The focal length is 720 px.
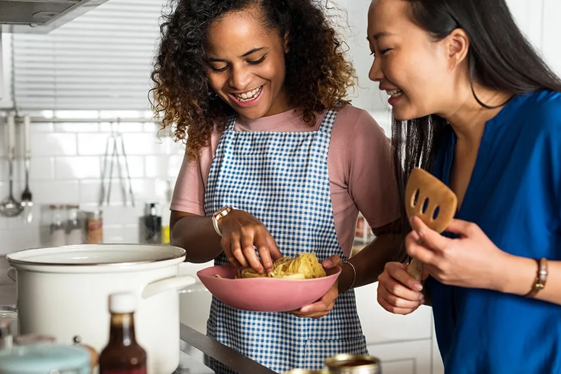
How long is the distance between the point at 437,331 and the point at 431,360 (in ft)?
6.24

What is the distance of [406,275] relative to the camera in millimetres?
1363

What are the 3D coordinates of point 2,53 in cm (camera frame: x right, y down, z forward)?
(-125, -60, 321)

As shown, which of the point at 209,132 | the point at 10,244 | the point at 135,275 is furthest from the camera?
the point at 10,244

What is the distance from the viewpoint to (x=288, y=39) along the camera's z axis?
1797mm

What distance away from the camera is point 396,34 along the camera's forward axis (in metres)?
1.29

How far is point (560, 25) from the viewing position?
3682 millimetres

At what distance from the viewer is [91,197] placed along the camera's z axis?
348 cm

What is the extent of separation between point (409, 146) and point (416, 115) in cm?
21

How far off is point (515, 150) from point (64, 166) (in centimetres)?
259

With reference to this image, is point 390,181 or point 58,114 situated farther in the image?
point 58,114

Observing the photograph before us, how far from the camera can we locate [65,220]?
3.39 metres

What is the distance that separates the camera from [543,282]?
3.79 ft

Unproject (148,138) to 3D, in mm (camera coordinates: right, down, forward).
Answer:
(-659, -240, 3562)

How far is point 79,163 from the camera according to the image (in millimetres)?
3441

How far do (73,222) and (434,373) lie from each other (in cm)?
182

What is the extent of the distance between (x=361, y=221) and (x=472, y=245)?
2495mm

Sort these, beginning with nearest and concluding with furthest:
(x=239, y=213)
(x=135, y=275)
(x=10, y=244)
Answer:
(x=135, y=275) → (x=239, y=213) → (x=10, y=244)

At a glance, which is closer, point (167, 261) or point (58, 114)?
point (167, 261)

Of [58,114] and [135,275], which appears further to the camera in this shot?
[58,114]

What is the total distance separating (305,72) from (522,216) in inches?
28.6

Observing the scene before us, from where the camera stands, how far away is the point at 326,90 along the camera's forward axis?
1774mm

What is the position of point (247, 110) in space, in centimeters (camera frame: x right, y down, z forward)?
(-8, -18, 172)
